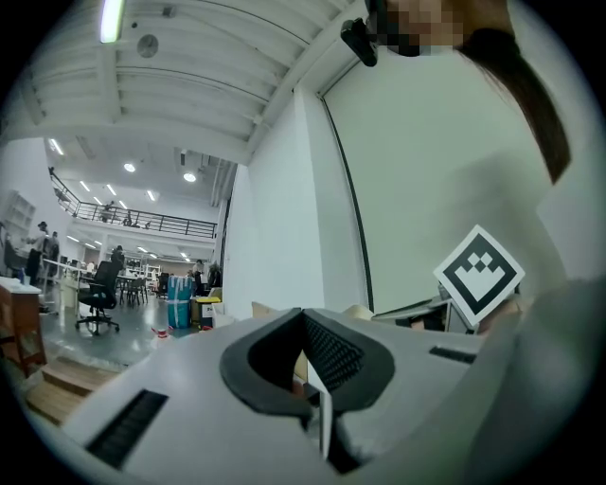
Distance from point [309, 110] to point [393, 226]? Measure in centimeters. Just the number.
88.2
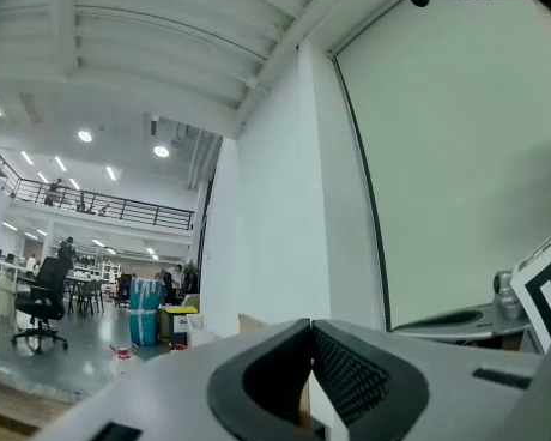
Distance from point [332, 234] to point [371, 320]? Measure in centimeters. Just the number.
30.2
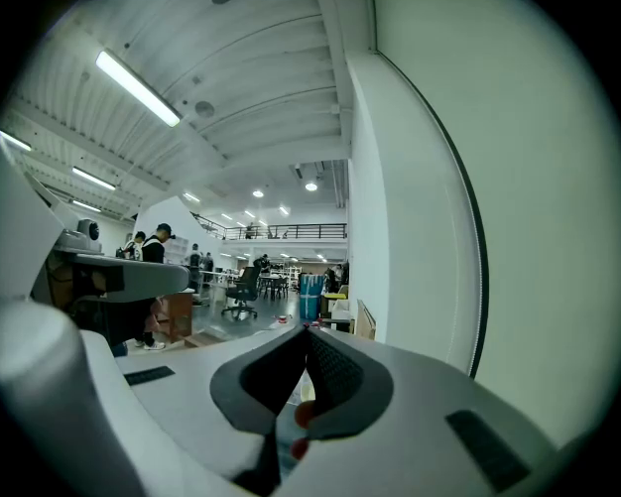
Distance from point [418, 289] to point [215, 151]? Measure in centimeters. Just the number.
296.1
